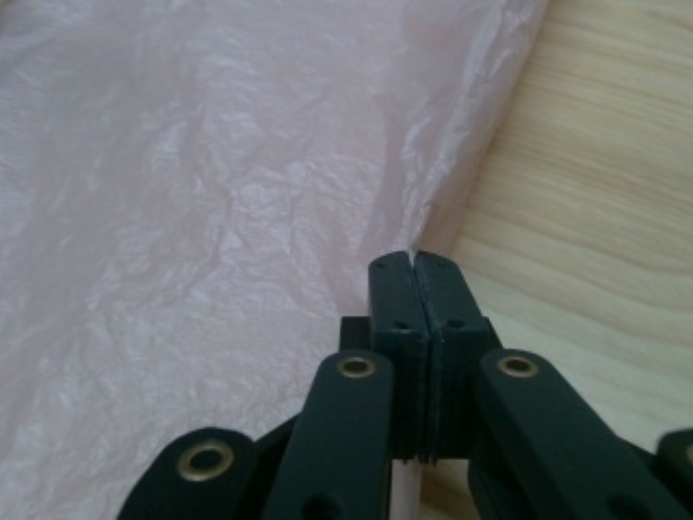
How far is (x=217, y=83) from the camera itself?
0.193 metres

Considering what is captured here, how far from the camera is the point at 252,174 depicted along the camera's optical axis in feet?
0.564

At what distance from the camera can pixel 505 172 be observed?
0.138 metres

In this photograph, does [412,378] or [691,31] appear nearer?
[412,378]

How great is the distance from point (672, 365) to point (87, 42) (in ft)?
0.846

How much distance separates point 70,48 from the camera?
0.220 metres

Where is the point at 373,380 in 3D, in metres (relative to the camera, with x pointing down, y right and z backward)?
(0.017, 0.004, -0.067)

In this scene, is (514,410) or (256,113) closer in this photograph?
(514,410)

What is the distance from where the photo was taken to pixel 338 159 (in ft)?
0.551

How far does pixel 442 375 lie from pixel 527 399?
18mm

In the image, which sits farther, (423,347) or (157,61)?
(157,61)

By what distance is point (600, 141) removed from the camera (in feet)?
0.473

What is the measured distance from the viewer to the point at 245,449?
0.189 ft

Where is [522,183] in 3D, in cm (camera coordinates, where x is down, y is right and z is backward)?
(-2.4, 5.4, -14.2)

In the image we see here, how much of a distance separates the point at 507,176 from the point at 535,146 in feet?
0.060

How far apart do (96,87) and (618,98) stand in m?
0.207

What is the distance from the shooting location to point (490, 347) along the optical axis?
0.260 ft
